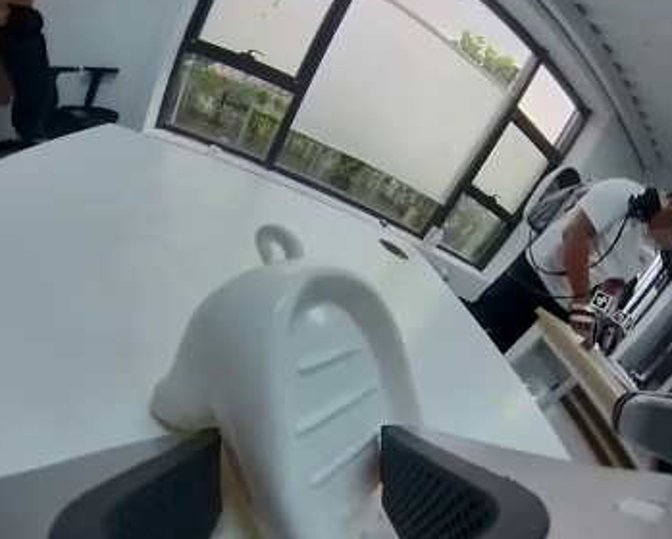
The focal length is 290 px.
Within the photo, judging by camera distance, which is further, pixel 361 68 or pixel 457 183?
pixel 457 183

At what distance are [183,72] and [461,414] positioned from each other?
8.146ft

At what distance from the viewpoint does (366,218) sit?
98.14 inches

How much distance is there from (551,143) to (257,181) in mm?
3494

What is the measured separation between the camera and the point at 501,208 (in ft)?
9.671

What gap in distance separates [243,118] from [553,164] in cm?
311.3

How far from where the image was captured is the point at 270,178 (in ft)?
6.844

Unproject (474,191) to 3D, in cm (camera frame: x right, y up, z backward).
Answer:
(137.8, 77.8, -278.2)

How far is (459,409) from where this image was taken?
221 mm

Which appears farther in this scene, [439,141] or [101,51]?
[439,141]

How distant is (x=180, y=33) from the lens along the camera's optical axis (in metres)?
1.473

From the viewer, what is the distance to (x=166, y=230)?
0.218 m

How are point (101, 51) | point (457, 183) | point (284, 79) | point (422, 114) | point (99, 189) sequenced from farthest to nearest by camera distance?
point (457, 183) → point (422, 114) → point (284, 79) → point (101, 51) → point (99, 189)

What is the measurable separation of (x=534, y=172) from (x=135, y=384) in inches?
144.40

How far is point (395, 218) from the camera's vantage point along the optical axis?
2.795 meters

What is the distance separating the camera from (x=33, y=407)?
72mm

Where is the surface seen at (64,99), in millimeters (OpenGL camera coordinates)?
(-1752, 1200, -1310)

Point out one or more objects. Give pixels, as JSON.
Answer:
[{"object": "soap dish", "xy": [307, 380]}]
